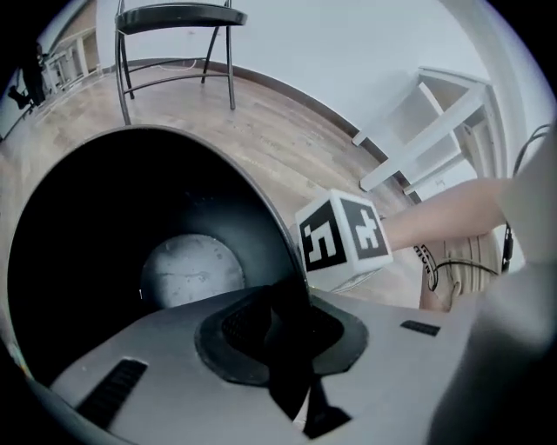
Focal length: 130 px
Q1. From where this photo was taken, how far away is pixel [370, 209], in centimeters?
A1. 11.5 centimeters.

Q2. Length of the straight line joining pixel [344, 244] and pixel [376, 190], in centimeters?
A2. 84.7 centimeters.

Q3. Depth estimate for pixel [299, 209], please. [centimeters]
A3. 40.3 centimeters.

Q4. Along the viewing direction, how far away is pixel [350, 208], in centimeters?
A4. 10.0 centimeters.

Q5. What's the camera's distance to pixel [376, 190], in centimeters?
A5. 69.1 centimeters.

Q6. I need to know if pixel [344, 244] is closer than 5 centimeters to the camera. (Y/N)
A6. N.

